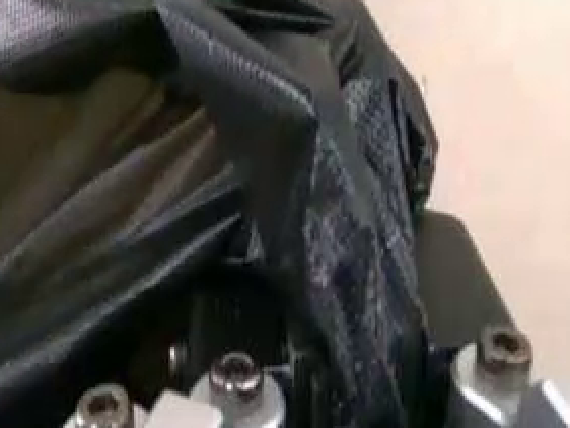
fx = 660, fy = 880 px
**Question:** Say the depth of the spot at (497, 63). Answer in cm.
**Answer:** Roughly 41.8 cm.

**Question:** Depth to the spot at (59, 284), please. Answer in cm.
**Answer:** About 11.2 cm.

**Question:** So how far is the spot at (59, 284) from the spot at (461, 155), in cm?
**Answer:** Straight line: 37.1 cm.

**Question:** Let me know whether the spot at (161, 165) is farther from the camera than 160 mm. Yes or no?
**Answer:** No

